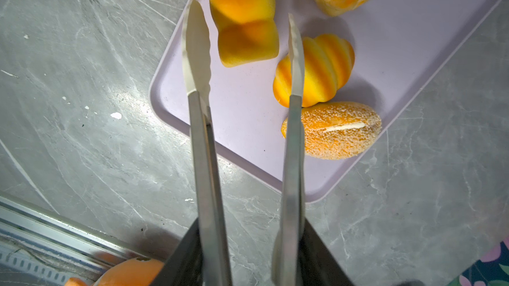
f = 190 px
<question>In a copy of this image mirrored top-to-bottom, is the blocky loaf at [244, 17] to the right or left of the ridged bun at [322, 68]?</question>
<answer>left</answer>
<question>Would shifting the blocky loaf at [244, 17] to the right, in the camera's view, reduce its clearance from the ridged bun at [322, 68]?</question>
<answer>yes</answer>
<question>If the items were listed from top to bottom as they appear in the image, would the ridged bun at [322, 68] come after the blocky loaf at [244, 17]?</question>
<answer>yes</answer>
